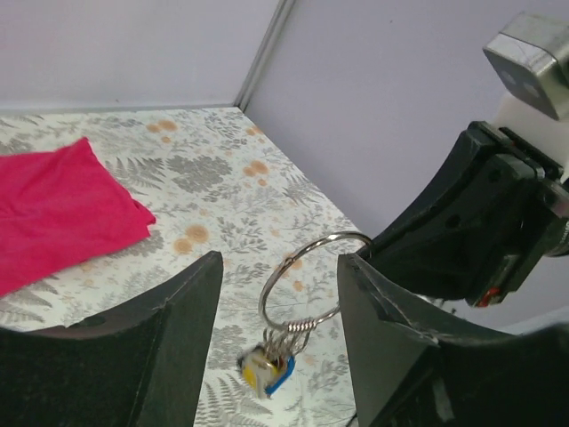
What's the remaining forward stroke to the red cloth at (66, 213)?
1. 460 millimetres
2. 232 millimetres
2
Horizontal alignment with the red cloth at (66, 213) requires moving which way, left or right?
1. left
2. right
1
